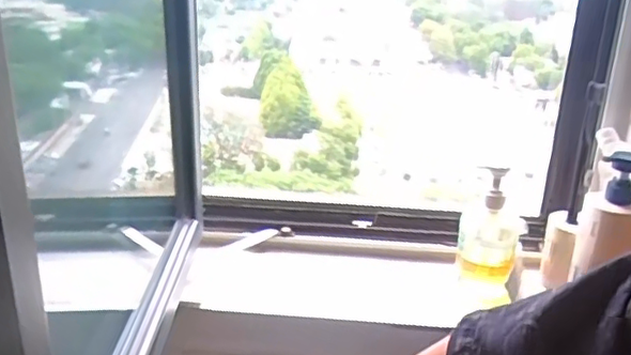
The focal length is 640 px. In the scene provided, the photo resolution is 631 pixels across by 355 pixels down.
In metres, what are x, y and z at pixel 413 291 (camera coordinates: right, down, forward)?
(0.148, 0.173, 0.967)

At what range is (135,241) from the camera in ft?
3.096

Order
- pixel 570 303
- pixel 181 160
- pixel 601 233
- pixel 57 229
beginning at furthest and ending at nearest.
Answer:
pixel 57 229 → pixel 181 160 → pixel 601 233 → pixel 570 303

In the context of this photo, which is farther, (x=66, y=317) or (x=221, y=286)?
(x=221, y=286)

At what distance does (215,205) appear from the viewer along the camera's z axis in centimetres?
101.1

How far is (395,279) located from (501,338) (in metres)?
0.641

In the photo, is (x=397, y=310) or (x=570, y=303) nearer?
(x=570, y=303)

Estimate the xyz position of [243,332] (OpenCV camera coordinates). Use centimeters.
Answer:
(-9.3, 19.9, 82.0)

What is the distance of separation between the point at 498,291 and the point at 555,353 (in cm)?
66.1

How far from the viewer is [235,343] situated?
2.722 ft

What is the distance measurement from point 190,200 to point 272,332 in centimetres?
21.0

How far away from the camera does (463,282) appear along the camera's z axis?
94.7 centimetres

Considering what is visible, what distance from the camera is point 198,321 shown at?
819 millimetres

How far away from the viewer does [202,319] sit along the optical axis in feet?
2.682

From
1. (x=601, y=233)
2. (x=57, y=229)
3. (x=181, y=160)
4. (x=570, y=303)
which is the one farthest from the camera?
(x=57, y=229)

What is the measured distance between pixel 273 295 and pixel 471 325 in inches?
26.29

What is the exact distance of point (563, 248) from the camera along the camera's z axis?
2.793 ft

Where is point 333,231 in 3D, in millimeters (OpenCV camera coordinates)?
(27, 83, 978)

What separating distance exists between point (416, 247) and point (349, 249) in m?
0.101

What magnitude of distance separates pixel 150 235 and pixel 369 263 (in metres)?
0.332

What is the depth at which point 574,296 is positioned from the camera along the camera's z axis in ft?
0.997

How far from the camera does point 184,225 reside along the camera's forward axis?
847mm

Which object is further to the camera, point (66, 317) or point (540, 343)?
point (66, 317)
